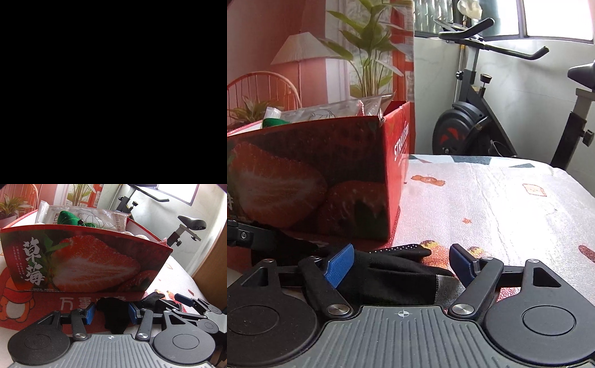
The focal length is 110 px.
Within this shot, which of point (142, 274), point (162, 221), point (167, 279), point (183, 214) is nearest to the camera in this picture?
point (142, 274)

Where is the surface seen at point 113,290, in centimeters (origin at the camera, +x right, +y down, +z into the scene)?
(0.3, 2.3, 22.5)

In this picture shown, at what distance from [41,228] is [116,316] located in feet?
0.566

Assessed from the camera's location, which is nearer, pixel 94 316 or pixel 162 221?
pixel 94 316

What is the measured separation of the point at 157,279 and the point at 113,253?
23.1cm

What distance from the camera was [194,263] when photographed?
639mm

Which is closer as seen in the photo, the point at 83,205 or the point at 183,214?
the point at 83,205

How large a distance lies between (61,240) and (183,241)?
1.143m

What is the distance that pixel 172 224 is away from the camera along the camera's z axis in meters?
0.842

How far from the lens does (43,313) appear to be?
0.490 ft

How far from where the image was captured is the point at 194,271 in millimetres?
583

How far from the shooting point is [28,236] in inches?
3.83

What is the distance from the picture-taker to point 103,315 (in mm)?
182

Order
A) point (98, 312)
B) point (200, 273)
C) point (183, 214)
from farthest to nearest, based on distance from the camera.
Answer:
point (183, 214) > point (200, 273) > point (98, 312)

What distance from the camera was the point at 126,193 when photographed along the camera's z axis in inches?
39.76

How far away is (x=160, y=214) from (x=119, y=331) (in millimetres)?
1189

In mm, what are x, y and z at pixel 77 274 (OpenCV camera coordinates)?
(-56, -8, 167)

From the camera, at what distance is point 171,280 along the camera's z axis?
357 mm

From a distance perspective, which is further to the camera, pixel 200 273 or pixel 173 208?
pixel 173 208

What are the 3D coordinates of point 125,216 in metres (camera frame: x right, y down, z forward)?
(0.043, -0.191, 0.278)

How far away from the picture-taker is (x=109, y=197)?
107.5 cm

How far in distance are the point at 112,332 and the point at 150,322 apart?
10.5cm

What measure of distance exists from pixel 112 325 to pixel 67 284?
0.104m
